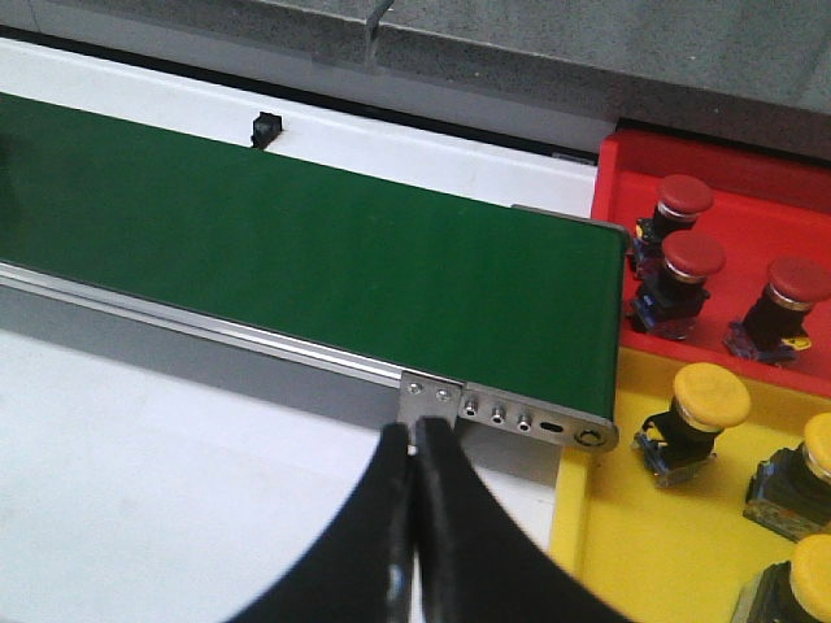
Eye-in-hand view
Is the yellow-capped button at (818, 428) down or up from the red tray at (771, 210) as it appears in the image?
down
is a 2 centimetres opening between the fingers too small for the yellow button at (710, 392)? Answer yes or no.
Yes.
If the yellow tray at (668, 554) stays put, which way does the yellow-capped button at (818, 428) go to reach it, right or left?
left
To get to the yellow tray at (668, 554), which way along the depth axis does the red tray at (771, 210) move, closer to the camera or farther from it?
closer
State which way the red tray at (771, 210) must move sideways for it to be horizontally centred in the photo.
left
Imagine sliding the yellow button at (710, 392) to where the yellow-capped button at (818, 428) is: how far left/right, up/down and forward/back does it go, by the camera's axes? (Unit: centimetres)
right: 4.8, down: 1.6, back: 0.9
In the image, should the yellow tray at (668, 554) move up or down to reach the red tray at (771, 210)?
up
